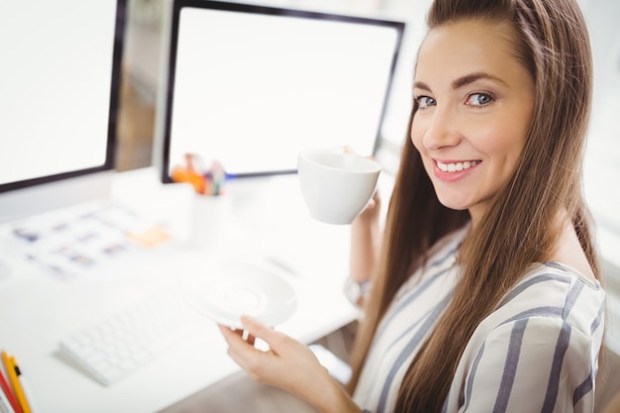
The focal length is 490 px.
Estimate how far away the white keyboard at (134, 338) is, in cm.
68.8
